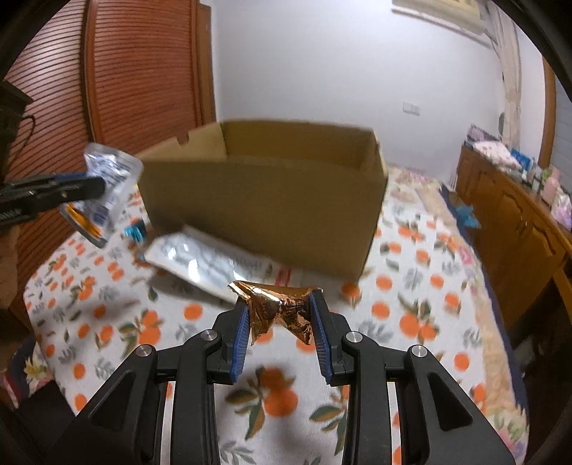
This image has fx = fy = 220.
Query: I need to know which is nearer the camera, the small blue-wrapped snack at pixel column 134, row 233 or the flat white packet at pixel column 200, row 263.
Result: flat white packet
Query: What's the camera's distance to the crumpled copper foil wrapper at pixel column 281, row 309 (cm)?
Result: 10.6
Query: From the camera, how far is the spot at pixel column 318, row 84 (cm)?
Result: 161.8
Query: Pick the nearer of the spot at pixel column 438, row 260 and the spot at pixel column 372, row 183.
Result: spot at pixel column 372, row 183
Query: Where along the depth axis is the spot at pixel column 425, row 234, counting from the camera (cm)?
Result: 28.9
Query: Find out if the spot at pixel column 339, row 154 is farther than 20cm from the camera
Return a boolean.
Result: true
